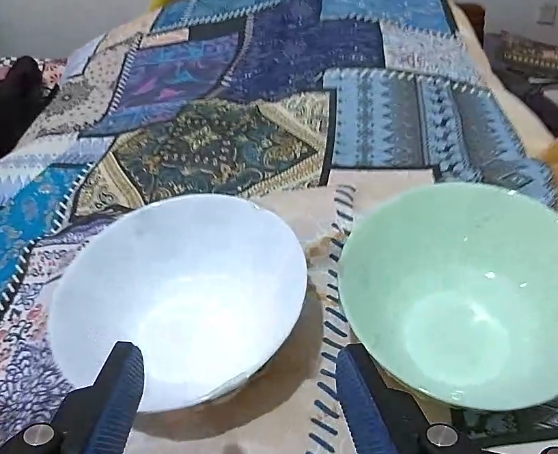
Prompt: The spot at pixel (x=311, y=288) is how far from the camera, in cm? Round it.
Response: Roughly 25cm from the viewpoint.

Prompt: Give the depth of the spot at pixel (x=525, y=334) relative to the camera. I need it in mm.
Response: Around 199mm.

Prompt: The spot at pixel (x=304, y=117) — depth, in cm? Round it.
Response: That's 41cm.

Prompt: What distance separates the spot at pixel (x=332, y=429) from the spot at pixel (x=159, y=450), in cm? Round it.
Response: About 8cm, straight-line.

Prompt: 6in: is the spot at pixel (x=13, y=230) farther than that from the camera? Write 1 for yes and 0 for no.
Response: 1

